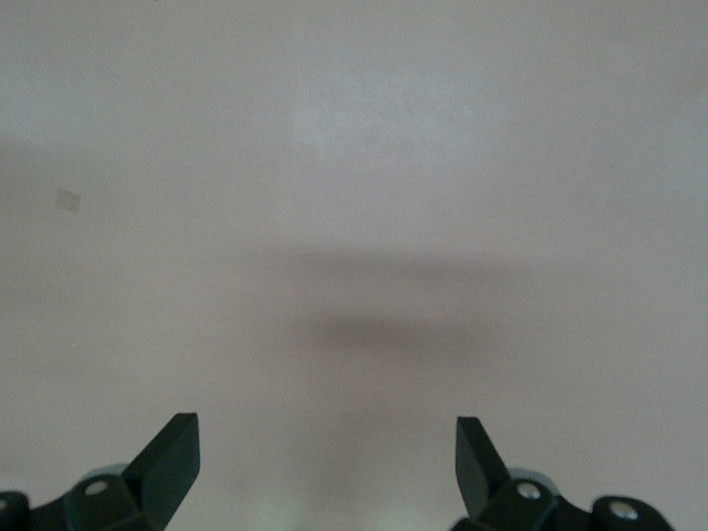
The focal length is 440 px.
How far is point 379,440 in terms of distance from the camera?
0.583 metres

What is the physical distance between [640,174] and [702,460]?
0.379m

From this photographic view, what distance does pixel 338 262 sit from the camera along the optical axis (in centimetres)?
54.1

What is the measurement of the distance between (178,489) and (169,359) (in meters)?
0.495

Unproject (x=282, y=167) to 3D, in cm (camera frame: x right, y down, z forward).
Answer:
(-8.6, -11.7, 52.4)

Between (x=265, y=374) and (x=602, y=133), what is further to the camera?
(x=265, y=374)

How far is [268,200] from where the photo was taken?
1.749 feet

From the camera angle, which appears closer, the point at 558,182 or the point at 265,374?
the point at 558,182

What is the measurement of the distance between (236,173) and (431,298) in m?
0.282

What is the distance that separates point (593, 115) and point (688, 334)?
0.292 m

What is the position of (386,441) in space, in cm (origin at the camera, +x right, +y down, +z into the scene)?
(4.3, 23.5, 58.2)

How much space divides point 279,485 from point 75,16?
64.4cm

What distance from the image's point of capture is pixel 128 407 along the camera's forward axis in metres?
0.603

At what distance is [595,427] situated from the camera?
1.823 feet

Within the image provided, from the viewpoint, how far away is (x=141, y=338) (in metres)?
0.581

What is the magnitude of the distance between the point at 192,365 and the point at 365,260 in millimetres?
272

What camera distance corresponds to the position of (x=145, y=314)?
1.885 feet

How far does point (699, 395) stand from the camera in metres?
0.537

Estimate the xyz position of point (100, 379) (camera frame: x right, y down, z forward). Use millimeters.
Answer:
(-347, 155, 598)

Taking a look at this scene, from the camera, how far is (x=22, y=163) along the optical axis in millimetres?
549
